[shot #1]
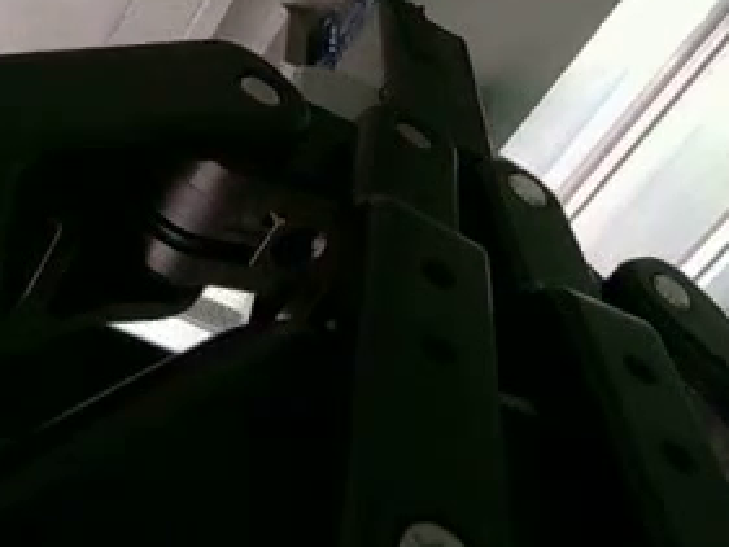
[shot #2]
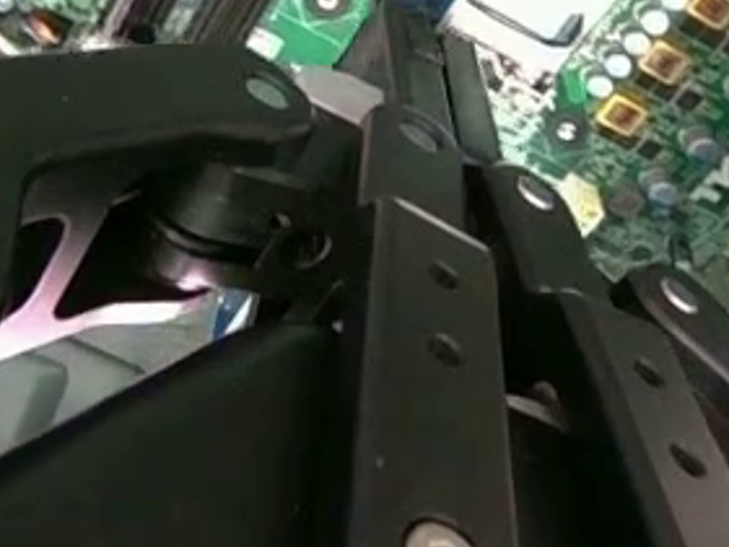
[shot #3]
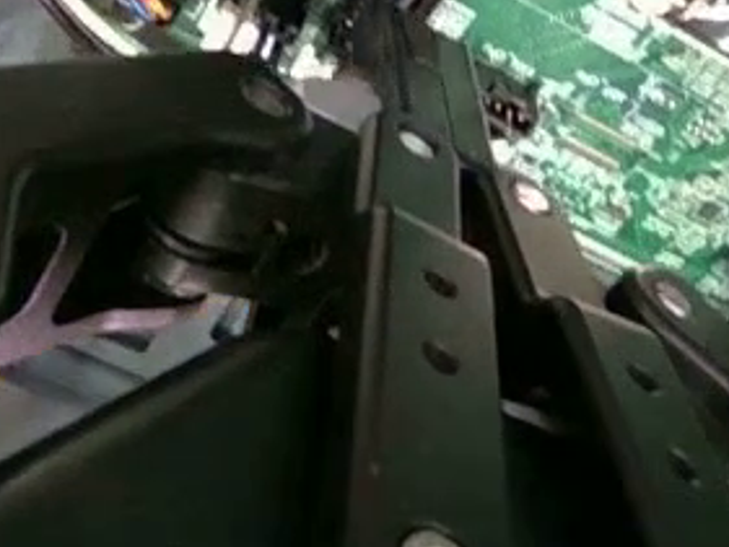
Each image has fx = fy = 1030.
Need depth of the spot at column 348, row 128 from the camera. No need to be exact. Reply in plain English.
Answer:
131 mm.
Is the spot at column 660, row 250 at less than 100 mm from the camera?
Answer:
no
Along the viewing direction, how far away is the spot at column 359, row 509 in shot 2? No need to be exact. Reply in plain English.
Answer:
Its depth is about 69 mm.
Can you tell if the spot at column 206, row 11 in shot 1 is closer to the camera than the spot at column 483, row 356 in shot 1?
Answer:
no
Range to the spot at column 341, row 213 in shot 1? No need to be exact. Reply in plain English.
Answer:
About 111 mm.
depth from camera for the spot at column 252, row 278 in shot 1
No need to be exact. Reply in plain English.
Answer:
114 mm.
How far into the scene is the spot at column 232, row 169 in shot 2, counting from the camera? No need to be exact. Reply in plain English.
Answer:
The depth is 110 mm.
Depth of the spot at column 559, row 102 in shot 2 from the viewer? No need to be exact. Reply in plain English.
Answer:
About 275 mm.
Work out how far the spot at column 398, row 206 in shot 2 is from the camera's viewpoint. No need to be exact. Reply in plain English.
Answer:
Its depth is about 104 mm.
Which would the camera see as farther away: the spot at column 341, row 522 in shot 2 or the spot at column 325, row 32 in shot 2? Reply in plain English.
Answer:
The spot at column 325, row 32 in shot 2.
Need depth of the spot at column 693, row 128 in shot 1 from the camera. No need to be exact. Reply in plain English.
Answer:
Approximately 242 mm.
